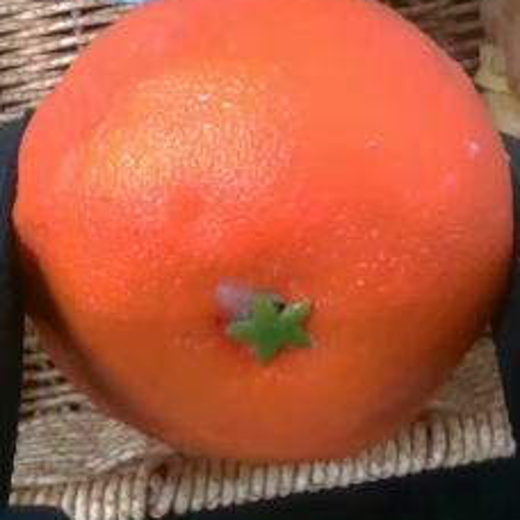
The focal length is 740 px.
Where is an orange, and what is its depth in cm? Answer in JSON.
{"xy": [263, 220], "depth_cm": 9.0}
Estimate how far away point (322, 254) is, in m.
0.092
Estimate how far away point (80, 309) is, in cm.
9.9
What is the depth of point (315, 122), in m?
0.091
